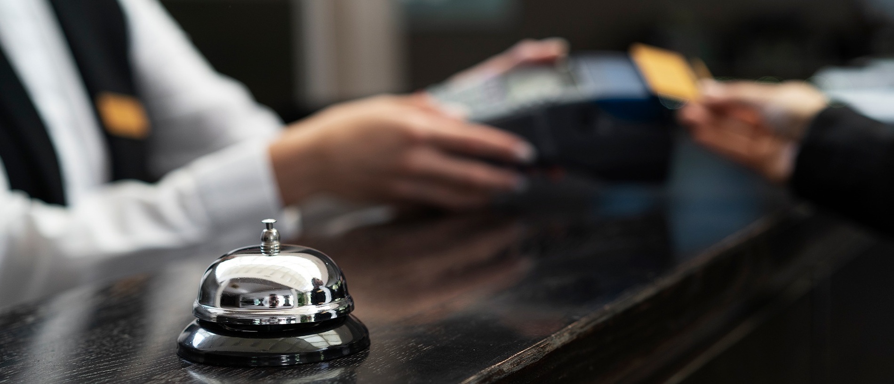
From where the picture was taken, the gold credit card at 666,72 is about 0.796 m away.
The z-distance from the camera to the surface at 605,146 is 0.790 m.
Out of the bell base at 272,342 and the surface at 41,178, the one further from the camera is the surface at 41,178.
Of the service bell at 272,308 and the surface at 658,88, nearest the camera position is the service bell at 272,308.
